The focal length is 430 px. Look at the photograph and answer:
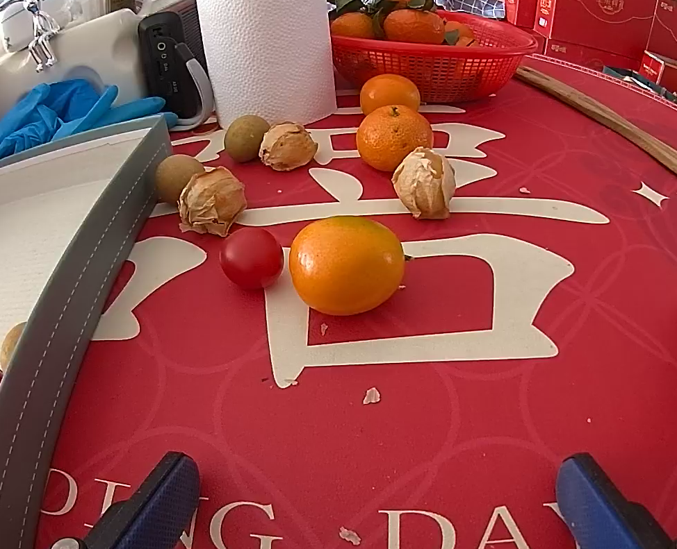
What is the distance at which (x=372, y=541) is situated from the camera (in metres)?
0.09

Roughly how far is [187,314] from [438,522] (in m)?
0.11

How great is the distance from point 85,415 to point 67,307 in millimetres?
39

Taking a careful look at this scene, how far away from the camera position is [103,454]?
0.11 meters

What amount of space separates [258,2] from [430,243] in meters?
0.17

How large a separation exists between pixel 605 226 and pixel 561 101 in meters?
0.18

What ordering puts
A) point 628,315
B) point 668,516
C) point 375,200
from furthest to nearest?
point 375,200 > point 628,315 > point 668,516

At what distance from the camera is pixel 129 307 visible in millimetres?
159

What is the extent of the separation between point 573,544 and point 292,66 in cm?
26.5

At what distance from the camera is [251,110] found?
0.25 metres

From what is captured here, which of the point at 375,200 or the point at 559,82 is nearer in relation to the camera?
the point at 375,200

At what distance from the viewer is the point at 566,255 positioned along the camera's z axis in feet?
0.54

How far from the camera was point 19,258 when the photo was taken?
0.19 metres

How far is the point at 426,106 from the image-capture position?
0.28 metres

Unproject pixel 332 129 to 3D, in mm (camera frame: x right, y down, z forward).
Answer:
(-5, -91, 256)

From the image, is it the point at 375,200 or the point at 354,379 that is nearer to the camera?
the point at 354,379

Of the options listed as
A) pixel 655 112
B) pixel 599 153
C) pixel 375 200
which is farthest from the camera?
pixel 655 112

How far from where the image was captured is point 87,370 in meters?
0.14

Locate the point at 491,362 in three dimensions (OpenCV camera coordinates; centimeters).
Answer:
(5.0, 2.8, 13.0)

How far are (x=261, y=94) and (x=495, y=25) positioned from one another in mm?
219

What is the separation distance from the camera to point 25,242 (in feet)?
0.66

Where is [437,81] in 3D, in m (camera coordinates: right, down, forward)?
(0.061, -0.129, 0.256)

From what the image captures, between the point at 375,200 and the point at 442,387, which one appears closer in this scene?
the point at 442,387
